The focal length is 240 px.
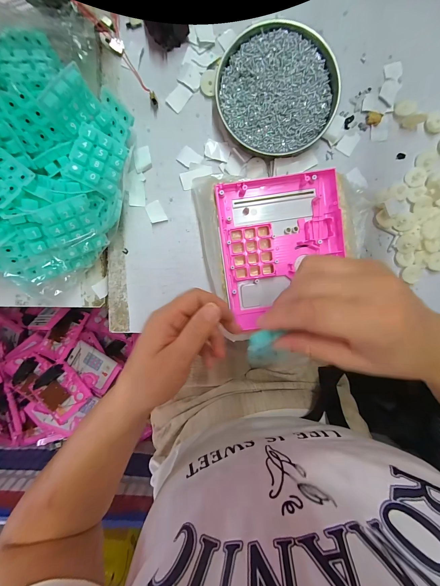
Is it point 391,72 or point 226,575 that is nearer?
point 226,575

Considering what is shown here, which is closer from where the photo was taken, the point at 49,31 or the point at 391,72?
the point at 49,31

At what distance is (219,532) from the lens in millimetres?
164

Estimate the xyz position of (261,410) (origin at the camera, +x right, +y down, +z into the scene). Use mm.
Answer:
(62, 175, 357)

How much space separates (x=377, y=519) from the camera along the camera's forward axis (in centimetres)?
16.4

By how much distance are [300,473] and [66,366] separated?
831 millimetres

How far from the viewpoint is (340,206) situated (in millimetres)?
266

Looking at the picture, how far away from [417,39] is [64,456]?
2.018ft

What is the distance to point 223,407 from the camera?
0.36m

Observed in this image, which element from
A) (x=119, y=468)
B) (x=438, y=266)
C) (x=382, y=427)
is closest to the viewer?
(x=119, y=468)

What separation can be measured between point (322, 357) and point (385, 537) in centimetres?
11.7

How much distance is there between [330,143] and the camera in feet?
0.97

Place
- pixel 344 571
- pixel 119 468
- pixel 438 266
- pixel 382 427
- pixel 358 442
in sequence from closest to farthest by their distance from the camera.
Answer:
pixel 344 571
pixel 358 442
pixel 119 468
pixel 438 266
pixel 382 427

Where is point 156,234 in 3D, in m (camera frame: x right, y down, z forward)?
(-0.081, -0.074, 0.305)

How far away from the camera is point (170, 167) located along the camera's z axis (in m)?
0.30

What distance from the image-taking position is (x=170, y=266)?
307 mm

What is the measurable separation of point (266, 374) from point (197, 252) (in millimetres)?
244

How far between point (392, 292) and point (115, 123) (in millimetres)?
310

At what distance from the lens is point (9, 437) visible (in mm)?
859

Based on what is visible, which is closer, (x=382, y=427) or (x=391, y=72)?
(x=391, y=72)

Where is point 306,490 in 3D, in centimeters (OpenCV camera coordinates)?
(6.1, 14.1, 17.1)

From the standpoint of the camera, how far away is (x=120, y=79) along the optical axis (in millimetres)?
286

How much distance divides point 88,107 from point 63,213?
0.11 m
